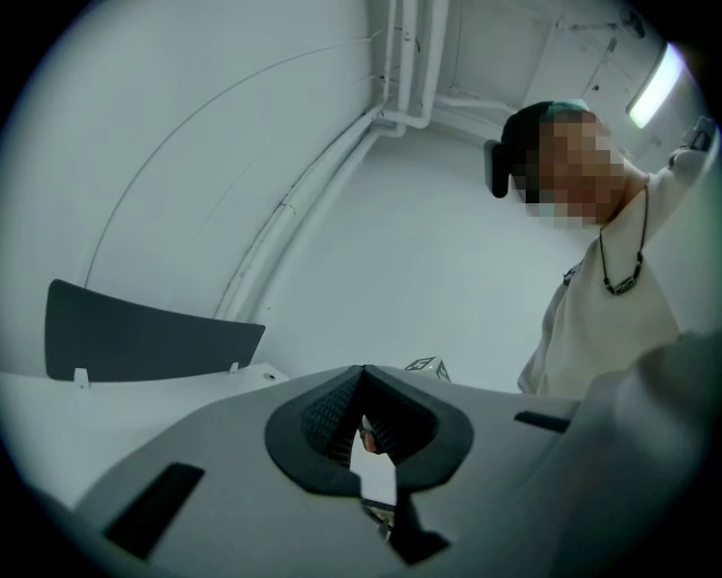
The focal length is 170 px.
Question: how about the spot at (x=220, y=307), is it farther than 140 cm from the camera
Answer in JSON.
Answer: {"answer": false}

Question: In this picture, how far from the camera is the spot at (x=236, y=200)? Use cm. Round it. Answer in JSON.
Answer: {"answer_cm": 51}

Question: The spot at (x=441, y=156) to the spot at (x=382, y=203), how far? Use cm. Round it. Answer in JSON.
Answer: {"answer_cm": 86}

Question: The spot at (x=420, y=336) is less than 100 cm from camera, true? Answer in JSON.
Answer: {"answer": true}

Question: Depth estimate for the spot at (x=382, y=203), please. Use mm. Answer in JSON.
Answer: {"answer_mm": 1100}

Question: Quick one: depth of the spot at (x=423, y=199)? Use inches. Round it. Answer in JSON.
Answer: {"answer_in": 44}

